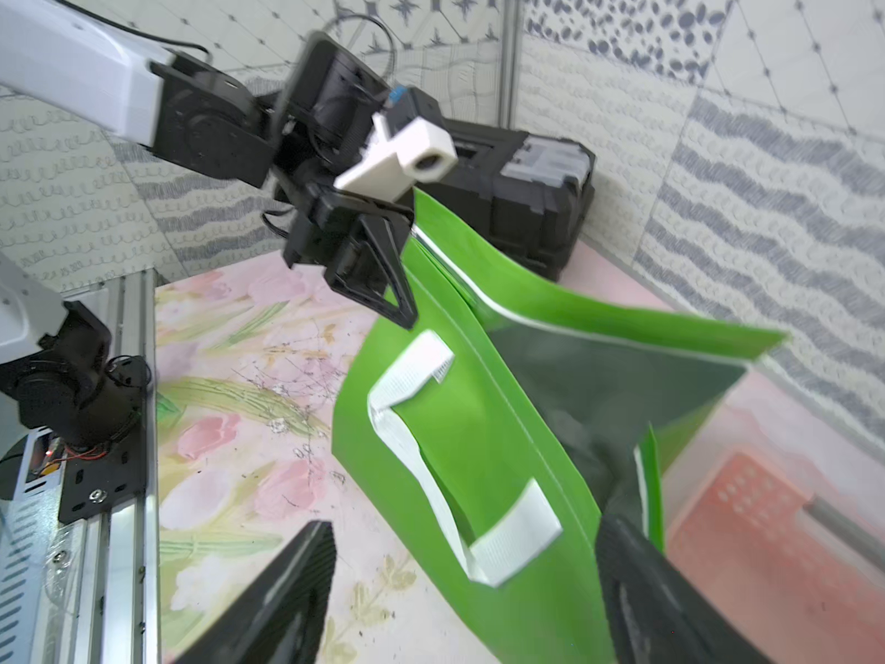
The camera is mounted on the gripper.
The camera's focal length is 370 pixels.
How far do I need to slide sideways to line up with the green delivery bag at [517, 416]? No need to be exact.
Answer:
3 centimetres right or so.
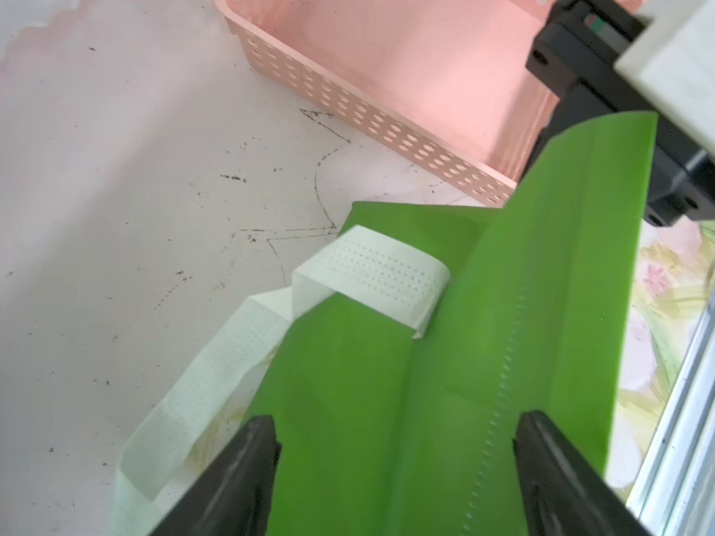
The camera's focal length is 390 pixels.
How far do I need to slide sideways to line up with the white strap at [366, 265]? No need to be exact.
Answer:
1 centimetre left or so.
